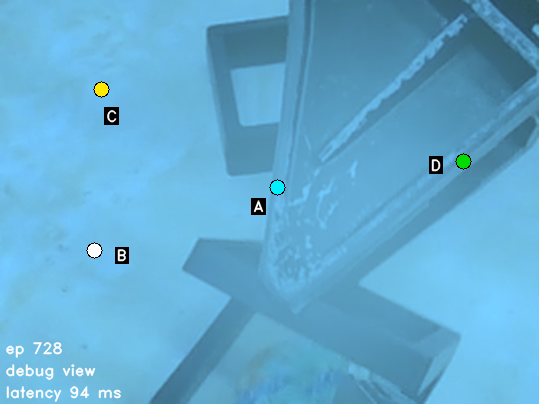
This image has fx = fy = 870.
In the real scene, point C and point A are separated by 17.6 cm, point to point.
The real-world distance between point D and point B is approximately 15.2 cm.
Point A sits 22.3 cm from the camera.
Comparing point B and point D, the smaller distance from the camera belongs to point D.
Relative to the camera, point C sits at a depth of 37.6 cm.
